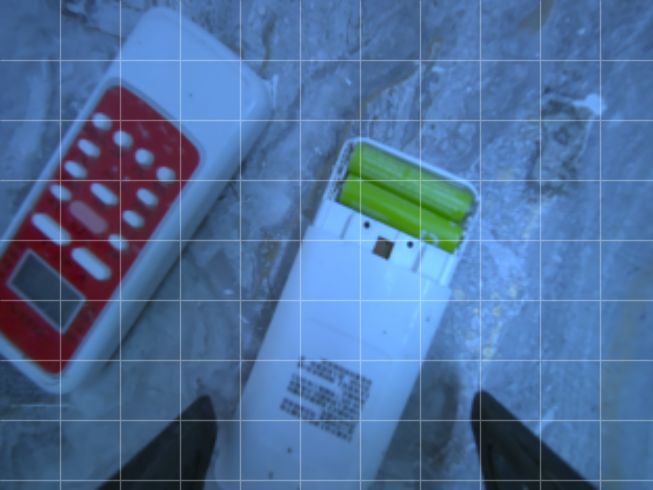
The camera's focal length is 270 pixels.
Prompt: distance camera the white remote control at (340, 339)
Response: Somewhere near 3.5 inches.

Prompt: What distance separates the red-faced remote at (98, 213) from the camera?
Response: Its depth is about 4.0 inches.

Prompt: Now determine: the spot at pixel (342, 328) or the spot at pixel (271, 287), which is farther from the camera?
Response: It would be the spot at pixel (271, 287).

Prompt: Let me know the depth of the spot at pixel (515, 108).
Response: 3.9 inches.

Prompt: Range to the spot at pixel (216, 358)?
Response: Looks like 4.5 inches.

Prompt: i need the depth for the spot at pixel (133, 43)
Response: Its depth is about 4.0 inches.

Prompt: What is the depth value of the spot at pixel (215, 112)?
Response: I'd say 3.8 inches.

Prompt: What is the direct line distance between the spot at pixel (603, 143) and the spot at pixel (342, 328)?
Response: Looks like 4.5 inches.

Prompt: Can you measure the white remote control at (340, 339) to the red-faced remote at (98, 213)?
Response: Looks like 3.7 inches.

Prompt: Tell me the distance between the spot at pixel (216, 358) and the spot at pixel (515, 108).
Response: Straight line: 5.8 inches.

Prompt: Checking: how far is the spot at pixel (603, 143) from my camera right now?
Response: Maybe 3.8 inches.

